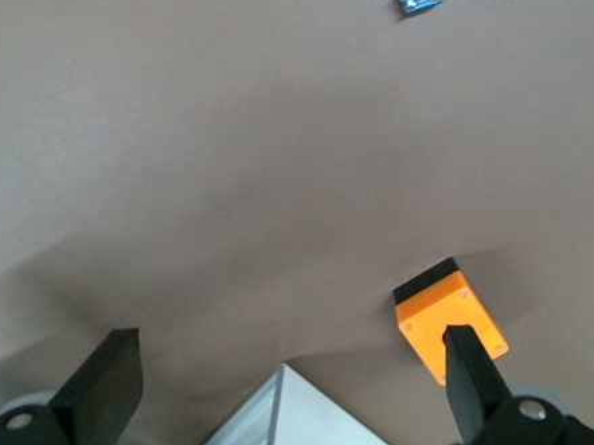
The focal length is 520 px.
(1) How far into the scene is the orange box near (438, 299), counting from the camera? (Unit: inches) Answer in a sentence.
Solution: Relative to the camera, the orange box sits at a depth of 18.2 inches.
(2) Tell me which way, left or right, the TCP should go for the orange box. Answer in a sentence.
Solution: Relative to my fingers, the orange box is on my right.
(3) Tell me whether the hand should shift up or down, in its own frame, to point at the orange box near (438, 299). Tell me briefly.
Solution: It's down.
